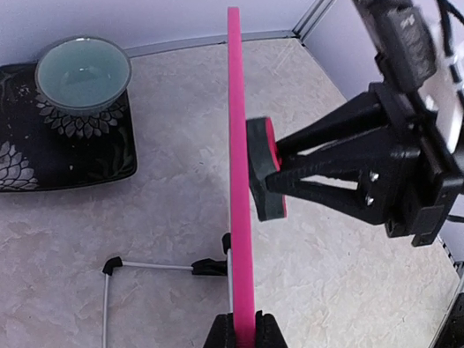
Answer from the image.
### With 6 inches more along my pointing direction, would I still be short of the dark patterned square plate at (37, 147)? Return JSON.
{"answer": true}

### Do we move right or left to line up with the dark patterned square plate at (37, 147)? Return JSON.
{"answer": "left"}

